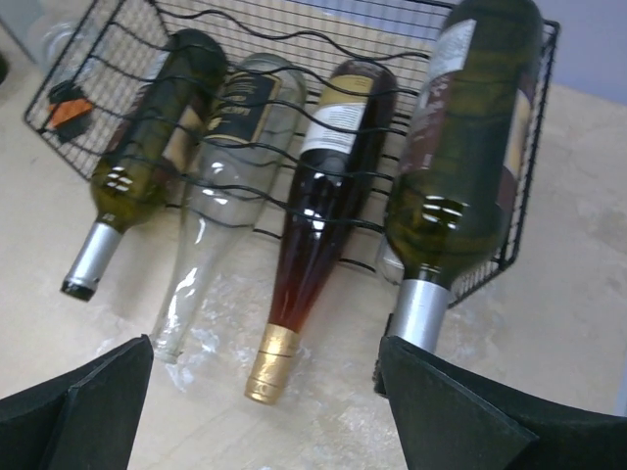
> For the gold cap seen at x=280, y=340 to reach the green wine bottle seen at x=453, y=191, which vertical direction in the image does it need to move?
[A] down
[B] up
B
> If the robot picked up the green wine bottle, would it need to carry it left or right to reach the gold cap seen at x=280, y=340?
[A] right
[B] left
B
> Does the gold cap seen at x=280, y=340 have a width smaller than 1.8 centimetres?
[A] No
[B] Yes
A
